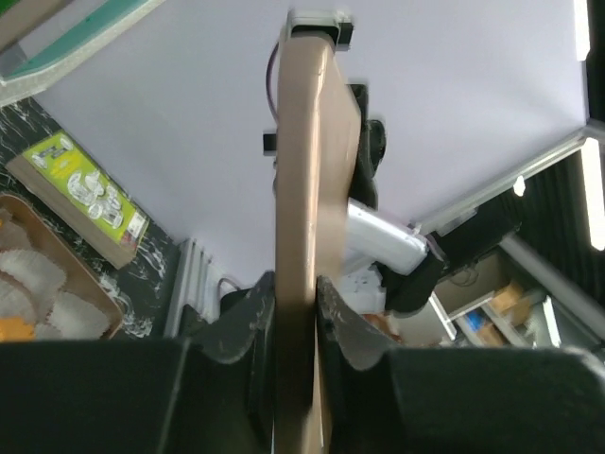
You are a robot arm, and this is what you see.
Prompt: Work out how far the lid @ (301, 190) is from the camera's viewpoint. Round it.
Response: 4 in

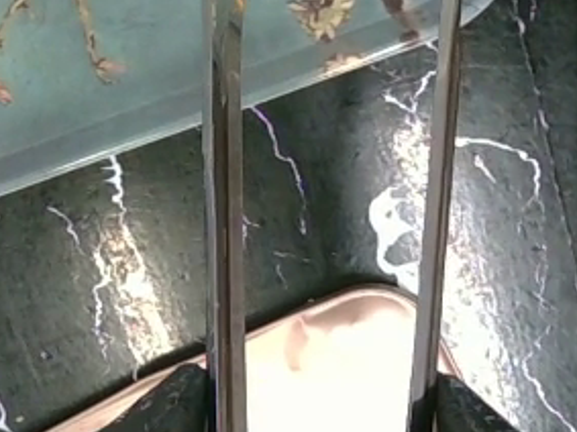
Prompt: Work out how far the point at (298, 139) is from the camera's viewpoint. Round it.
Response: 10 in

